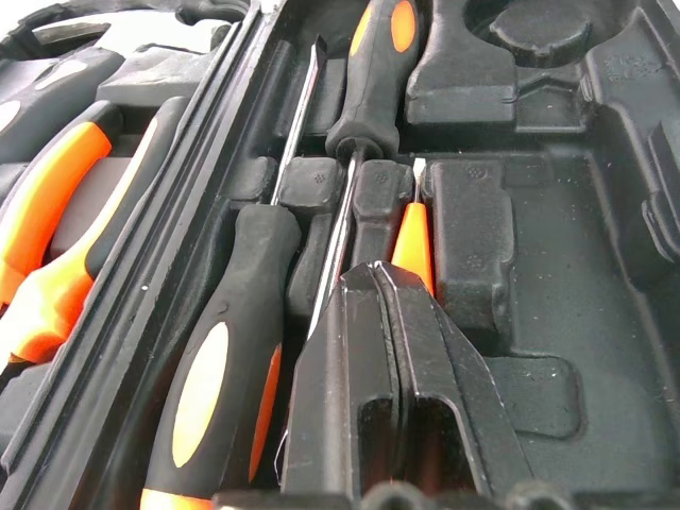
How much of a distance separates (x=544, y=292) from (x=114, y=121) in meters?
0.17

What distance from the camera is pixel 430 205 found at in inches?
4.64

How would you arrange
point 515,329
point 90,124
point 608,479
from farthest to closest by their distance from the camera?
point 90,124 → point 515,329 → point 608,479

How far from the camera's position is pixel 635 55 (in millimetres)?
130

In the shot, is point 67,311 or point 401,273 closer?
point 401,273

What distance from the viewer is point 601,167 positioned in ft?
0.41

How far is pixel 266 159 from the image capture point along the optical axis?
0.14m

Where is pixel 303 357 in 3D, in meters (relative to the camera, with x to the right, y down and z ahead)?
(-0.006, 0.016, 0.066)

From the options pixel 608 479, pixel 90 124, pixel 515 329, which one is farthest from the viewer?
pixel 90 124

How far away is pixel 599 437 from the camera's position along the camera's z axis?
90mm

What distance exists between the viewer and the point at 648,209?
0.10 meters

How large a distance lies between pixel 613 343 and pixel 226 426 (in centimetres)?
9.2

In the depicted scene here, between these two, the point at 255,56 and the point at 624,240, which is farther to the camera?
the point at 255,56

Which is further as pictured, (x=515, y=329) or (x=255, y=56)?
(x=255, y=56)

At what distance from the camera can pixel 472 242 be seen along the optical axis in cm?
10.6

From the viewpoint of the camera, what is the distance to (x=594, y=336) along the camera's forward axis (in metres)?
0.10

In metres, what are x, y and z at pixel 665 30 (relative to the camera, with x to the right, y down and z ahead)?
(0.102, -0.071, 0.129)

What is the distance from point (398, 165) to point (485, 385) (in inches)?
3.11

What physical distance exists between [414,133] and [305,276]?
0.06 m

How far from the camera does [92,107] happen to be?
16.3 cm

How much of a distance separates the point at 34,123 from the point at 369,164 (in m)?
0.13

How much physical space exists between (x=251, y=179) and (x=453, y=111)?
6.9 centimetres

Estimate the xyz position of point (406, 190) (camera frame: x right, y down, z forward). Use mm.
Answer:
(19, -19, 120)
